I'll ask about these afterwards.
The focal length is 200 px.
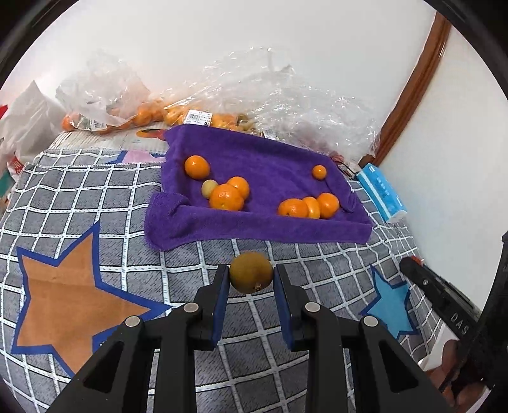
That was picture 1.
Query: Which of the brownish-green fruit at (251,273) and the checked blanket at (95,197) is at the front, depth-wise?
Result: the brownish-green fruit
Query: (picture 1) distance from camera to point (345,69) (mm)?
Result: around 381 millimetres
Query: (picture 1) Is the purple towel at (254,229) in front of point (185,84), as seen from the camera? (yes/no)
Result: yes
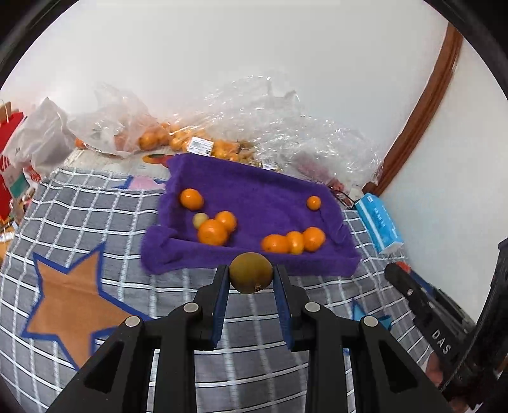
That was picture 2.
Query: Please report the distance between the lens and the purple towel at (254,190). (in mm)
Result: around 386 millimetres
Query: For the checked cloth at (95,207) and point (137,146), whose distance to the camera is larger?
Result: point (137,146)
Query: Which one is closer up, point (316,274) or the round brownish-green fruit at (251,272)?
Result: the round brownish-green fruit at (251,272)
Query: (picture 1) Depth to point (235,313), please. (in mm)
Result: around 168 millimetres
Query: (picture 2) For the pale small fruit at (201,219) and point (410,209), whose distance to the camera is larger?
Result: point (410,209)
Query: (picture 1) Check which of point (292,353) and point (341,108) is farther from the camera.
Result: point (341,108)
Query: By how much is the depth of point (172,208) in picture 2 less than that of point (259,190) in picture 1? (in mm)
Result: 45 millimetres
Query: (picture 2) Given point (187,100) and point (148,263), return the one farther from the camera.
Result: point (187,100)
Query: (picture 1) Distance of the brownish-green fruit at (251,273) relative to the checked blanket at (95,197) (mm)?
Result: around 219 millimetres
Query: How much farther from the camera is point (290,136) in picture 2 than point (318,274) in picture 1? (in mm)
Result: 166 millimetres
